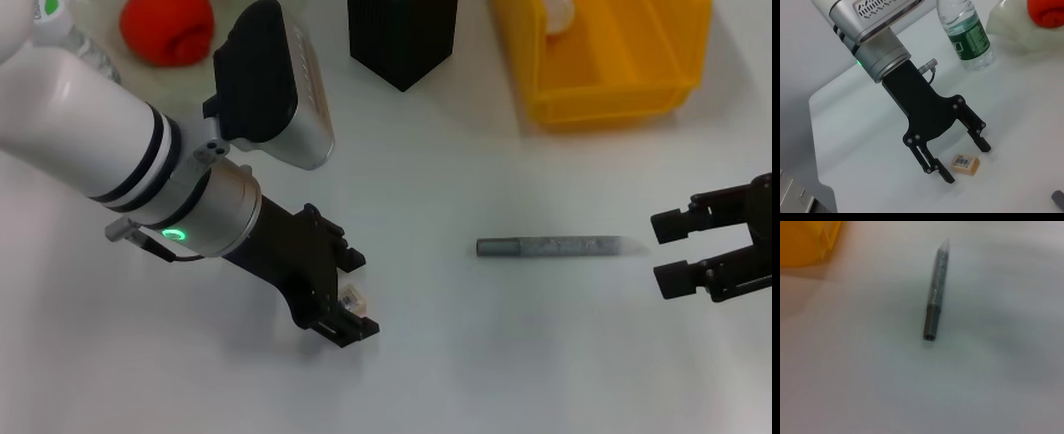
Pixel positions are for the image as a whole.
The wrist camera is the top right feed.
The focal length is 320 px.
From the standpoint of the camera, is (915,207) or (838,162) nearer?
(915,207)

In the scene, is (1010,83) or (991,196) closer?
(991,196)

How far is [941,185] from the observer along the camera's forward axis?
418 mm

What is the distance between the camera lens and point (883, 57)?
0.349 m

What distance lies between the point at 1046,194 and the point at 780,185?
1.630m

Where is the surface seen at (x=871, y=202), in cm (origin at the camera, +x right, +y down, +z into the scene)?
(-7.1, 13.6, 45.7)

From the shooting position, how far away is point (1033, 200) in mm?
341

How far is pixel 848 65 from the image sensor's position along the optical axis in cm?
92.5

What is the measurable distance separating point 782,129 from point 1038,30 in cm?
75.2

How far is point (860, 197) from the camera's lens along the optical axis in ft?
1.568

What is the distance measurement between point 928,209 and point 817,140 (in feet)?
1.208

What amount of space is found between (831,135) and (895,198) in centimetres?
28.3

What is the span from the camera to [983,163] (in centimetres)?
41.0

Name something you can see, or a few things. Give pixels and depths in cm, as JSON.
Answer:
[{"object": "bottle", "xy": [961, 26], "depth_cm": 52.4}, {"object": "tan eraser", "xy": [965, 163], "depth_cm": 40.6}]

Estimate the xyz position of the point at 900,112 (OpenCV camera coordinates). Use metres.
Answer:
(-0.041, 0.012, 0.601)

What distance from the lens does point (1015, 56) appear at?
0.551 meters

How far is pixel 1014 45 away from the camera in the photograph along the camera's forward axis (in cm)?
57.8

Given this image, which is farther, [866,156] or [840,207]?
[866,156]
